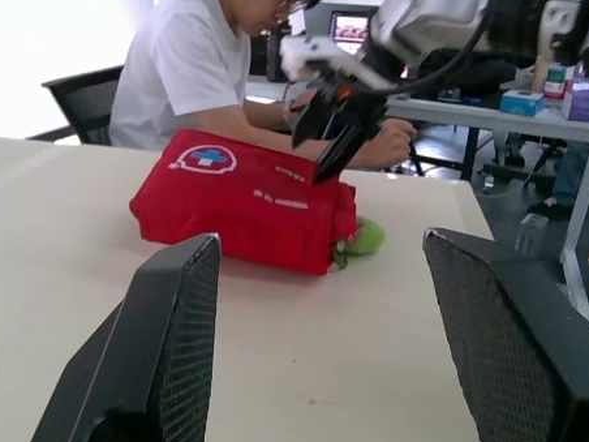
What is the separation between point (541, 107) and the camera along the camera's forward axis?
1.330 m

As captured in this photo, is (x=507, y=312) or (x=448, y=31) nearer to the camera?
(x=507, y=312)

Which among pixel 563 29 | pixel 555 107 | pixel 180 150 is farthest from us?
pixel 555 107

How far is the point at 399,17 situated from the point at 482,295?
36.7 centimetres

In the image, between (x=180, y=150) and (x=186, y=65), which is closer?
(x=180, y=150)

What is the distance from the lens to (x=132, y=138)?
102.1 centimetres

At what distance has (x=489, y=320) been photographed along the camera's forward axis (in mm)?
75

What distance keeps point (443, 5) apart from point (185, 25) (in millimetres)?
623

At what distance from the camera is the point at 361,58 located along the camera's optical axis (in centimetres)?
42.4

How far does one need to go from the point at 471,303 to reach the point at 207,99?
2.845ft

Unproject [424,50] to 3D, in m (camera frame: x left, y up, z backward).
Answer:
(-0.102, 0.135, -0.403)

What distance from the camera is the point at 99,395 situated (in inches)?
2.30

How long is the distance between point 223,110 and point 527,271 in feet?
2.834

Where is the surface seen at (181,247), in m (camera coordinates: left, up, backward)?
(0.020, -0.005, -0.089)

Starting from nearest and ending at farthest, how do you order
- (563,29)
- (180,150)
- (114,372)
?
(114,372) → (563,29) → (180,150)

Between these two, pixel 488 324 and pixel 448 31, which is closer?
pixel 488 324

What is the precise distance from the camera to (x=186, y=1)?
36.16 inches

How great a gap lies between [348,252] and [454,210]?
184 millimetres

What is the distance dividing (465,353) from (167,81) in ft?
2.920

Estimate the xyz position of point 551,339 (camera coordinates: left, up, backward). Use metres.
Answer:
(-0.031, -0.014, -0.062)

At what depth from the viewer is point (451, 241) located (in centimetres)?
9.1

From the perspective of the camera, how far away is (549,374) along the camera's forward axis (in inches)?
2.35

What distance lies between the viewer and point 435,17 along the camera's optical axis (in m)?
0.375
